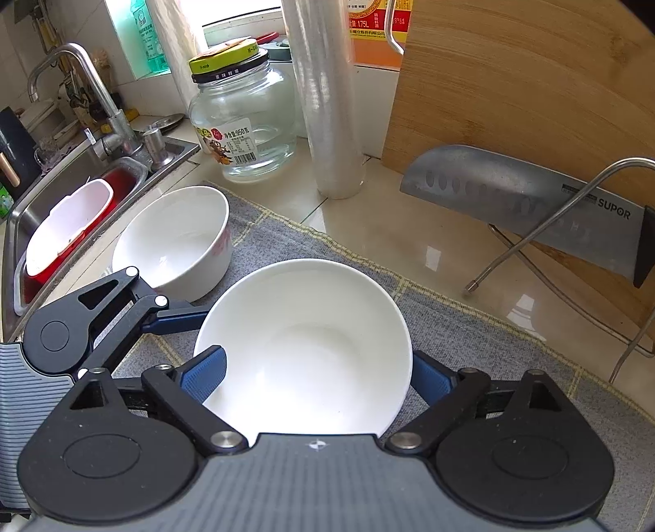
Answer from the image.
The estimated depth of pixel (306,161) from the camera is 0.33 m.
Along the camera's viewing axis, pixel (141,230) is 0.24 m out.
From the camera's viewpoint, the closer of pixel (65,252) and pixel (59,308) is pixel (59,308).
